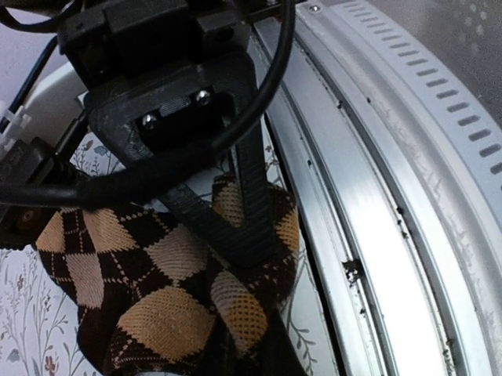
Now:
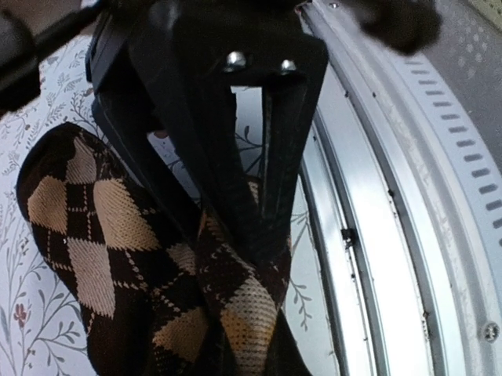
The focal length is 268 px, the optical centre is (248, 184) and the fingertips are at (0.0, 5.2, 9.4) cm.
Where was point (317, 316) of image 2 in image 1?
[322, 360]
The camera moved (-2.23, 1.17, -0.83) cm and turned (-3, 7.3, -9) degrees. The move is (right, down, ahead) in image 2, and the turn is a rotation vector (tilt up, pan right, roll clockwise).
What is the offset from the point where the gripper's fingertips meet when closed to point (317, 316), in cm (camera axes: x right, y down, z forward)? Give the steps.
Match in image 1: (322, 360)
Lens distortion: large, but it mostly cancels out here
Corrected for the turn = (322, 360) rotated by (3, -7.3, 9) degrees = (259, 344)
Disparity in x = 259 − 317 = -58 px
Pixels from centre = 259 − 248 = 11 px
Depth = (focal length × move right − pixels from centre × move ahead) / disparity = (268 × (-2.23) − 11 × (-0.83)) / (-58) = (-597.64 − (-9.13)) / (-58) = -588.51 / (-58) = 10.1 cm
Right of the camera ≈ 2.9 cm
Down from the camera ≈ 5.5 cm
Offset = (right, down, depth) − fingertips = (2.9, 5.5, 10.1) − (0.0, 5.2, 9.4) = (2.9, 0.3, 0.7) cm
Between the fingers? maybe
